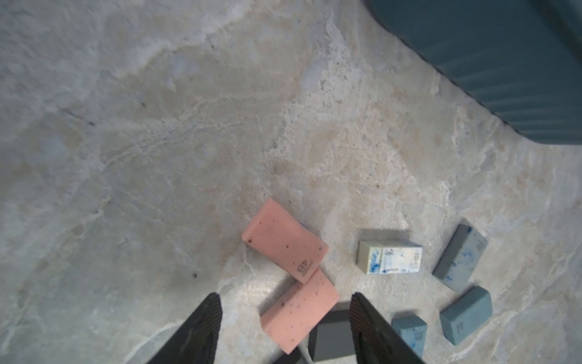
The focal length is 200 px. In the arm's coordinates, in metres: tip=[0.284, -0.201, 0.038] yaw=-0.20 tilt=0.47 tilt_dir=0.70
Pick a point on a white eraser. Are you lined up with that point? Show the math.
White eraser: at (390, 256)
Where the gripper would land: (274, 272)
Error right in the picture ≈ 0.072 m
Error up in the picture ≈ 0.005 m
Picture right, in the arm's axes = (cos(yaw), sin(yaw)) = (cos(-0.20), sin(-0.20)) = (0.980, -0.199)
Picture up, in the arm's axes = (-sin(yaw), cos(yaw)) = (0.199, 0.980)
Move = error right × picture right + error up × picture up = 0.072 × (0.980, -0.199) + 0.005 × (0.199, 0.980) = (0.072, -0.009) m
Goal = tip + move = (0.284, -0.201) + (0.072, -0.009) = (0.356, -0.210) m
Length of the move = √(0.072² + (-0.009)²) = 0.073 m
Lined up (within 0.02 m)? 0.073 ≥ 0.02, so no
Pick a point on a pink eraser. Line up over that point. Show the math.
Pink eraser: at (299, 315)
Where the gripper would land: (274, 272)
Error right in the picture ≈ 0.012 m
Error up in the picture ≈ -0.021 m
Picture right, in the arm's axes = (cos(yaw), sin(yaw)) = (cos(-0.20), sin(-0.20)) = (0.980, -0.199)
Picture up, in the arm's axes = (-sin(yaw), cos(yaw)) = (0.199, 0.980)
Move = error right × picture right + error up × picture up = 0.012 × (0.980, -0.199) + (-0.021) × (0.199, 0.980) = (0.008, -0.023) m
Goal = tip + move = (0.284, -0.201) + (0.008, -0.023) = (0.292, -0.224) m
Length of the move = √(0.008² + (-0.023)²) = 0.024 m
Lined up to begin with (within 0.02 m)? 0.024 ≥ 0.02, so no
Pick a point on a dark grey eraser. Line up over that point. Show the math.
Dark grey eraser: at (332, 338)
Where the gripper would land: (274, 272)
Error right in the picture ≈ 0.035 m
Error up in the picture ≈ -0.041 m
Picture right, in the arm's axes = (cos(yaw), sin(yaw)) = (cos(-0.20), sin(-0.20)) = (0.980, -0.199)
Picture up, in the arm's axes = (-sin(yaw), cos(yaw)) = (0.199, 0.980)
Move = error right × picture right + error up × picture up = 0.035 × (0.980, -0.199) + (-0.041) × (0.199, 0.980) = (0.026, -0.047) m
Goal = tip + move = (0.284, -0.201) + (0.026, -0.047) = (0.310, -0.248) m
Length of the move = √(0.026² + (-0.047)²) = 0.054 m
Lined up to begin with (within 0.02 m)? 0.054 ≥ 0.02, so no
